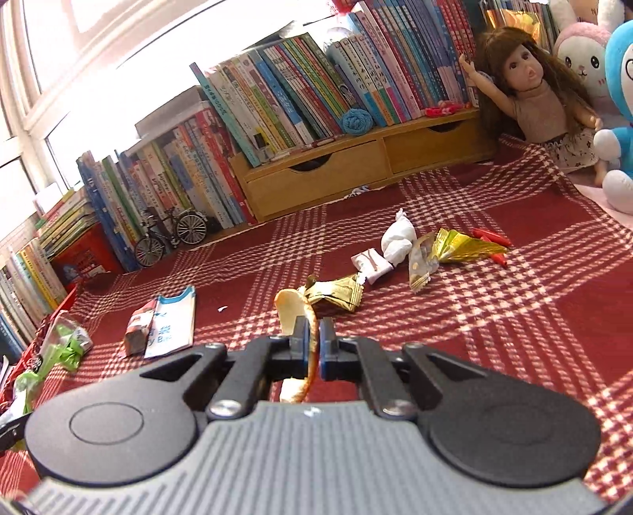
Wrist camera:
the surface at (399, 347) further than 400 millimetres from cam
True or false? False
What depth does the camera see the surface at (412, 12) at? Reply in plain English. The depth is 363 millimetres.
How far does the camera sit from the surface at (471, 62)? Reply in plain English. That's 331 millimetres.
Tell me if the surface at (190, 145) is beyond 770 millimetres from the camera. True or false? False
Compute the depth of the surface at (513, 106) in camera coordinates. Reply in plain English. About 322 millimetres.
